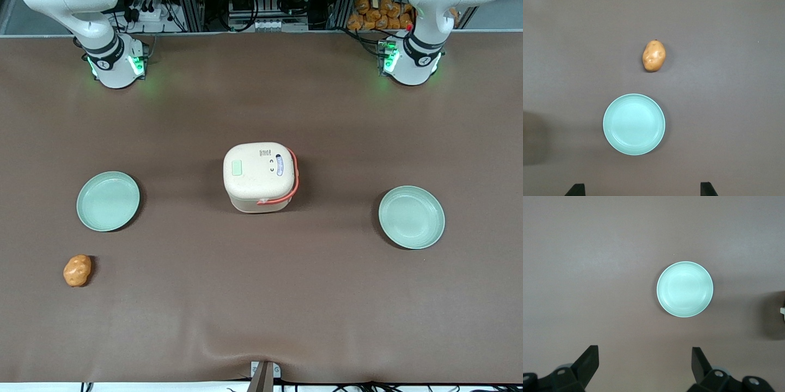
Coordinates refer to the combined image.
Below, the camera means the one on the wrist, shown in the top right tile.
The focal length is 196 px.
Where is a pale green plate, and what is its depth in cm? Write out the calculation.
Position in the image: (634, 124)
Edges: (603, 124), (665, 124)
Size in pixels = 665 − 603 = 62 px
Actual size ≈ 19.8 cm
Depth = focal length × actual size ÷ size in pixels = 196 × 19.8 ÷ 62 = 62.6 cm
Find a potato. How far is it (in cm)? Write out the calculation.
Position in the image: (654, 55)
Edges: (646, 70), (660, 42)
Size in pixels = √((660 − 646)² + (70 − 42)²) = 31 px
Actual size ≈ 9.2 cm
Depth = focal length × actual size ÷ size in pixels = 196 × 9.2 ÷ 31 = 58.2 cm
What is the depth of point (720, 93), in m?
0.633
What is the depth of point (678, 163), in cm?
65.5
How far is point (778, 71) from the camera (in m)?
0.626
